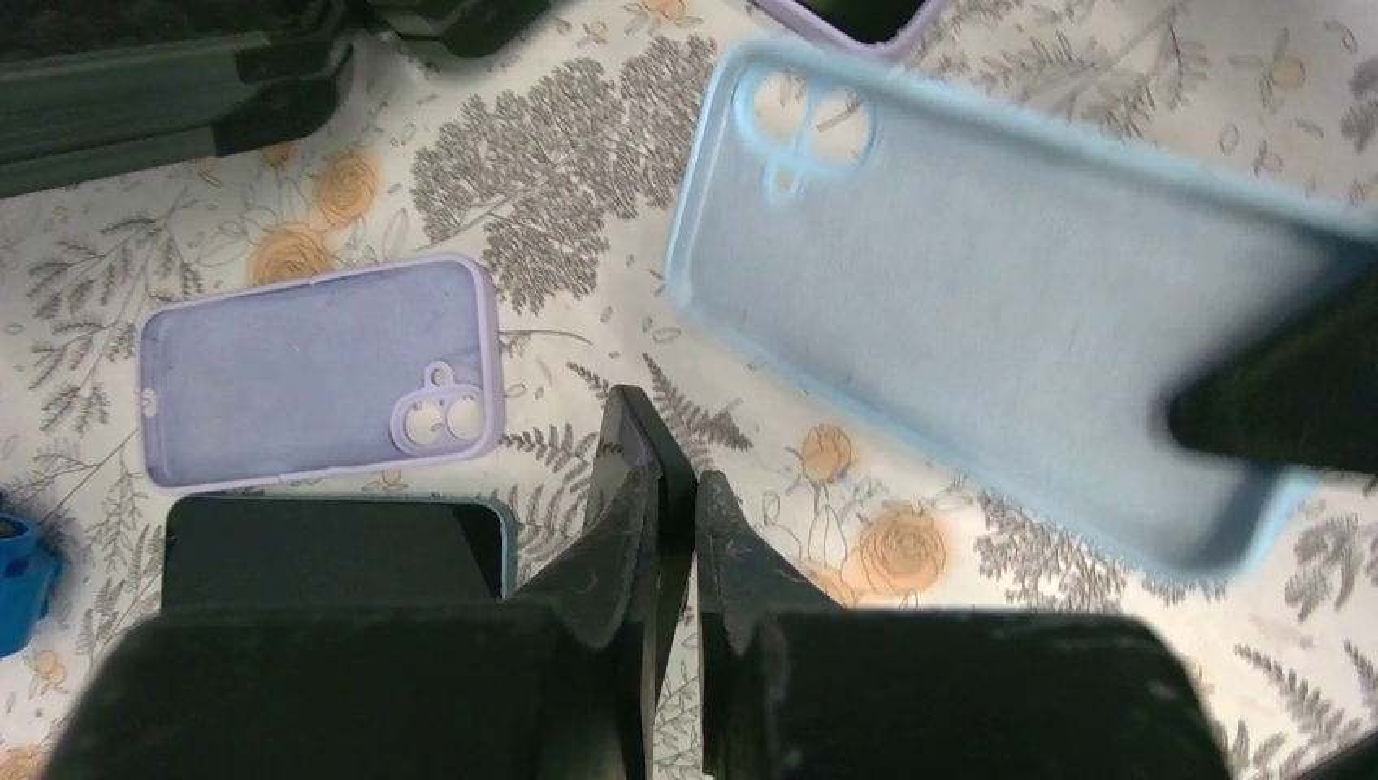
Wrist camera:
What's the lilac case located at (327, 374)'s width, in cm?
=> 7.5 cm
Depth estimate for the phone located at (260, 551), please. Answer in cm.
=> I'd say 26.1 cm.
